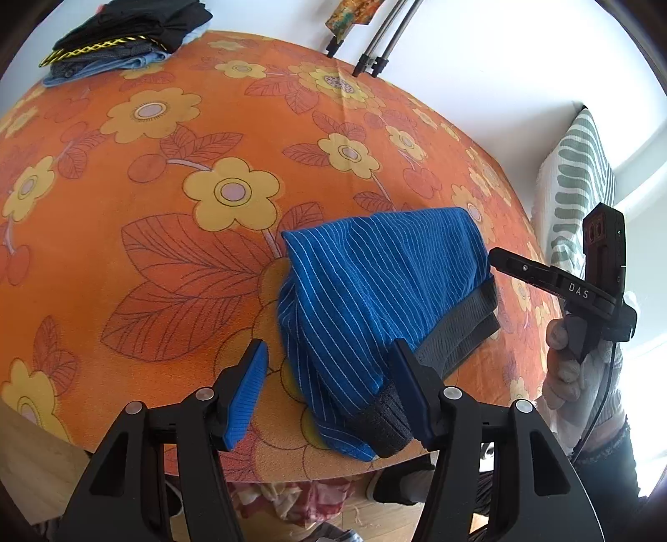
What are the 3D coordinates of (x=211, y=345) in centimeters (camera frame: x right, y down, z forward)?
(-6.1, 3.5, 12.0)

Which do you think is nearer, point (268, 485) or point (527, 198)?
point (268, 485)

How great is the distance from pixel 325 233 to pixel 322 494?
522 millimetres

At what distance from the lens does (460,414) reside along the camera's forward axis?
0.06m

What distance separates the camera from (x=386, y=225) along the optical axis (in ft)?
0.55

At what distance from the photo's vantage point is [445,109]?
0.51m

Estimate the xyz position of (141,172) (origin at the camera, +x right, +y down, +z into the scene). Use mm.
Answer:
(-136, -75, 138)

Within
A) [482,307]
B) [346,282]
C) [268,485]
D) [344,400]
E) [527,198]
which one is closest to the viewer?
[344,400]

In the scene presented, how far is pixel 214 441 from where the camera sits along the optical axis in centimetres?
6.0

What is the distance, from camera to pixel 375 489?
42.1cm

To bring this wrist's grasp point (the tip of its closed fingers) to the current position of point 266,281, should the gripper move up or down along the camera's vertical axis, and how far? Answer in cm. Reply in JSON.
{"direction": "up", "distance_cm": 3.2}

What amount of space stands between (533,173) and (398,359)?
97.2cm

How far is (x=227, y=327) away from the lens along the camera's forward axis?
0.13 metres

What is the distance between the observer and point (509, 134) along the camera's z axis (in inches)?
21.07

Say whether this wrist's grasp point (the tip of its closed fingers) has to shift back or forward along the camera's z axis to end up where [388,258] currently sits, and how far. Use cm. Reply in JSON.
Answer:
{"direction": "forward", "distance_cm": 2.9}

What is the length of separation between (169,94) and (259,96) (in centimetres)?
10.3

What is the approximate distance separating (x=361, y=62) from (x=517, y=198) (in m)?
0.55

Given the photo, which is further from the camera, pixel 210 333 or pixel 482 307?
pixel 482 307

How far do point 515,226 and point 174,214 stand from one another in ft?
1.87

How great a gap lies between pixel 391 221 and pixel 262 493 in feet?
1.66

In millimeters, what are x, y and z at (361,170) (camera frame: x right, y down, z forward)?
(32, -105, 236)

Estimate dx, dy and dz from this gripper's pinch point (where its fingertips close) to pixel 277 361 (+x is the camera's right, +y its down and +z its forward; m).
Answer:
(-0.027, 0.011, 0.001)

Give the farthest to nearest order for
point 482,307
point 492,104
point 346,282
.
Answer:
point 492,104, point 482,307, point 346,282

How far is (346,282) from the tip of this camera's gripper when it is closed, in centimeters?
3.3

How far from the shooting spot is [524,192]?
0.73m

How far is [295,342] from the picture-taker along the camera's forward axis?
0.13 meters

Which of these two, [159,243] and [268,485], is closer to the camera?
[159,243]
